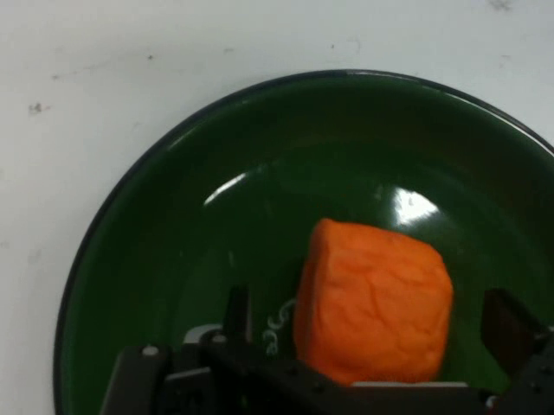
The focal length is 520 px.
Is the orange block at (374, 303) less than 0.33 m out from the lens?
Yep.
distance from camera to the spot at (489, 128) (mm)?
229
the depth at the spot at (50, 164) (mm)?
248
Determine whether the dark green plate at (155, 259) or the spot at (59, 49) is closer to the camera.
dark green plate at (155, 259)
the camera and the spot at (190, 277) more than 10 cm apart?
Yep.
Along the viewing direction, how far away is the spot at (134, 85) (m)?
0.258
